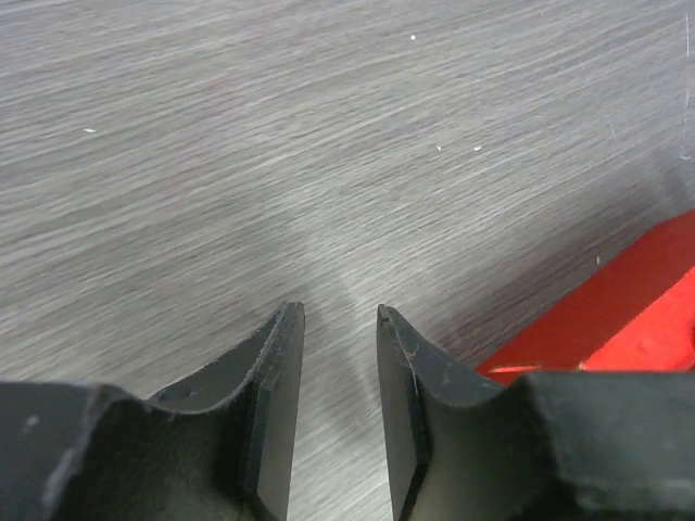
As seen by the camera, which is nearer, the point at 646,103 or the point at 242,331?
the point at 242,331

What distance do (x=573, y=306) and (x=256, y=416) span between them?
0.556ft

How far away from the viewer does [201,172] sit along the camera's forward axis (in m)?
0.177

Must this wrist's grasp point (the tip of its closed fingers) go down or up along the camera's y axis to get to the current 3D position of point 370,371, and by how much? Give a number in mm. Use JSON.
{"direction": "down", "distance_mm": 30}

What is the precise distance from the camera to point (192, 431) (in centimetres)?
4.6

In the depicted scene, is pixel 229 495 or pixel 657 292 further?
pixel 657 292

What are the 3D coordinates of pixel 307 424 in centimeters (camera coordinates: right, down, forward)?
(-1.7, 6.8, 17.9)

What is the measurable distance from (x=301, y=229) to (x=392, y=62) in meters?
0.095

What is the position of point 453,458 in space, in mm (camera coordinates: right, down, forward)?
(13, 24, 53)

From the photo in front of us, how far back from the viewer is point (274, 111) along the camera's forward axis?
0.618ft

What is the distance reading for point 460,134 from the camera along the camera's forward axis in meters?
0.213

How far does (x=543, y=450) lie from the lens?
0.103 feet

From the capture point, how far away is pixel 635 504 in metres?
0.029

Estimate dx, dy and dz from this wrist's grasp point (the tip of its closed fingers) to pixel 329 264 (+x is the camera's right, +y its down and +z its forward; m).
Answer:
(-0.005, -0.018, 0.039)

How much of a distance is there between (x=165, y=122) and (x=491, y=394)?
165 mm

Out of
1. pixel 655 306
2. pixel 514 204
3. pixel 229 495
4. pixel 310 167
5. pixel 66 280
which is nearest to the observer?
pixel 229 495

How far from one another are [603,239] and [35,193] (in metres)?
0.268

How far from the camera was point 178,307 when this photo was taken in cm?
17.0

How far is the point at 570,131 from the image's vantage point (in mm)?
232

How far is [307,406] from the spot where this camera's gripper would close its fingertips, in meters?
0.054

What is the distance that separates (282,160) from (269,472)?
139 millimetres

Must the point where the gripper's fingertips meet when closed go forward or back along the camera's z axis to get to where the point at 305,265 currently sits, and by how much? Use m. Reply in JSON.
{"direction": "forward", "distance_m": 0.036}

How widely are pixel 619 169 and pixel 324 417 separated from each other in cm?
21.0

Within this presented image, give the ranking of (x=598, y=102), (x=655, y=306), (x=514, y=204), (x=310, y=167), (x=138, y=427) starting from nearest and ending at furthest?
(x=138, y=427) → (x=655, y=306) → (x=310, y=167) → (x=514, y=204) → (x=598, y=102)

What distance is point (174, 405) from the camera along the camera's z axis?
0.041 meters

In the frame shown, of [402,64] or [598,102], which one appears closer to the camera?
[402,64]

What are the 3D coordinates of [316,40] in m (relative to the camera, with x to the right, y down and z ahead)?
(-0.015, -0.103, 0.197)
